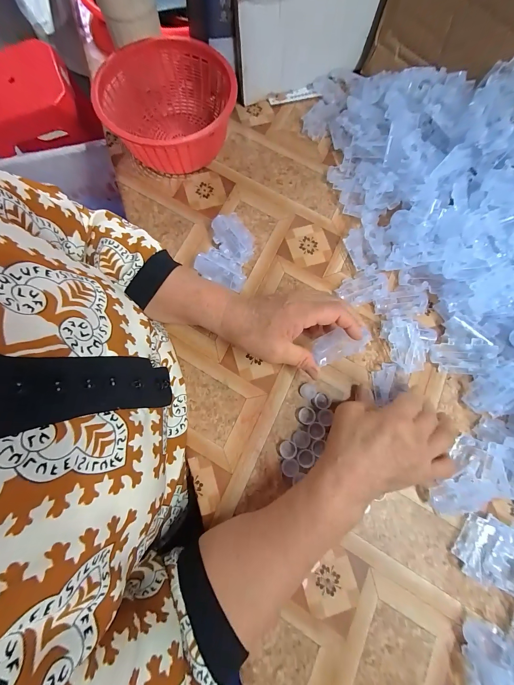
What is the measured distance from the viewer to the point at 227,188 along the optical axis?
416mm

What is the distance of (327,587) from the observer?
0.294 meters

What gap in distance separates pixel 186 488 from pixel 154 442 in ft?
0.494

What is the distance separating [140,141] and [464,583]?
2.079 ft

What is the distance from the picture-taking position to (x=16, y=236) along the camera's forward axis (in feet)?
0.671

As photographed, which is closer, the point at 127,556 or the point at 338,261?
the point at 127,556

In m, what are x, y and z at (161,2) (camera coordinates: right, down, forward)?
(-0.159, -0.569, 0.451)

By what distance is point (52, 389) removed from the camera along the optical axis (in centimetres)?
17.5

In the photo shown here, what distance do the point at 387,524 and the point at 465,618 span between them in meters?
0.116

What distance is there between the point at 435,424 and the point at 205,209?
1.335ft

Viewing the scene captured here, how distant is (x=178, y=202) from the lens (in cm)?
40.6

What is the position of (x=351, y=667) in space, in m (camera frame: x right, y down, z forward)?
(0.097, 0.333, 0.276)

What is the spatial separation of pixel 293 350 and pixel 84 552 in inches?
9.07

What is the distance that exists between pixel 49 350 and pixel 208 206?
12.30 inches

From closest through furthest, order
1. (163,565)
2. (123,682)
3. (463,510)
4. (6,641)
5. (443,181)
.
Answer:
1. (6,641)
2. (123,682)
3. (163,565)
4. (463,510)
5. (443,181)

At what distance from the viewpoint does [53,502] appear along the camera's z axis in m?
0.163

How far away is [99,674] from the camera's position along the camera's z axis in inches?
6.81

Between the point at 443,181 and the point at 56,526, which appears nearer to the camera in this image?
the point at 56,526

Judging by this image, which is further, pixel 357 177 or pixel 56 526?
pixel 357 177

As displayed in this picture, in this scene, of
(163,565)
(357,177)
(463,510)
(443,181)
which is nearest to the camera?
(163,565)

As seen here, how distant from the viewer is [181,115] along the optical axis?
444 millimetres

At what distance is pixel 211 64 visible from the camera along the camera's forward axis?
386 millimetres

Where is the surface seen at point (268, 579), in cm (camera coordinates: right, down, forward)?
(1.0, 21.1, 23.9)
